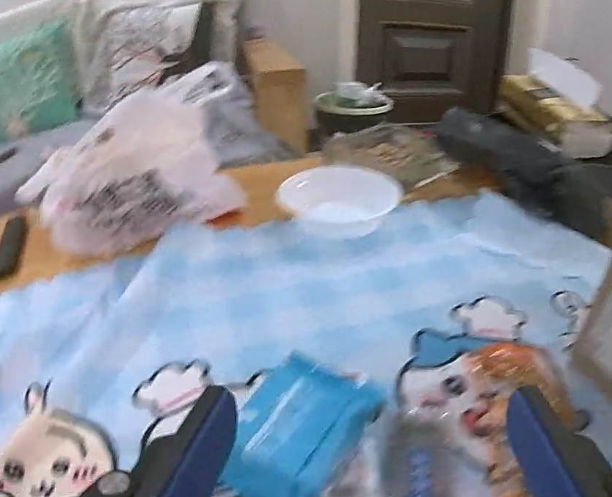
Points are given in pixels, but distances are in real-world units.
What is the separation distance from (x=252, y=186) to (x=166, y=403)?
37.0cm

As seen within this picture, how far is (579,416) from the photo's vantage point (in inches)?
11.10

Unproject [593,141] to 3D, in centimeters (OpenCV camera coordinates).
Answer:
(36.7, -14.7, 48.7)

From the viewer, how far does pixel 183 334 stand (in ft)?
1.269

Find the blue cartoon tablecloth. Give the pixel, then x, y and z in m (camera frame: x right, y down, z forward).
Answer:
(301, 305), at (-0.004, 0.052, 0.416)

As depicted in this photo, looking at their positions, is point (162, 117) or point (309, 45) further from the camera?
point (309, 45)

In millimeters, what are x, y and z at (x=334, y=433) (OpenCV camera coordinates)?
(14, 107, 246)

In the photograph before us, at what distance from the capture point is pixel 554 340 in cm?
35.4

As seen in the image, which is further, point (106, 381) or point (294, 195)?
point (294, 195)

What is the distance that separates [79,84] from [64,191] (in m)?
1.254

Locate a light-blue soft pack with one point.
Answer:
(301,437)

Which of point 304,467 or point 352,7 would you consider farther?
point 352,7

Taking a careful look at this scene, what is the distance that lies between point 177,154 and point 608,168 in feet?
1.676

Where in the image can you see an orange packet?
(495,437)

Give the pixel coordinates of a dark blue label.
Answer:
(423, 492)

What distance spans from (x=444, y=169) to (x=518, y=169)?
5.64 inches

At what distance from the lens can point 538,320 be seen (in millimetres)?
379

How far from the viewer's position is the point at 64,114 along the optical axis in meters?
1.358

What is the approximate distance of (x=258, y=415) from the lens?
262 millimetres

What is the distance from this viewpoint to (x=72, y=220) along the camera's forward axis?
451 millimetres

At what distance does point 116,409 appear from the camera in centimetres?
31.7
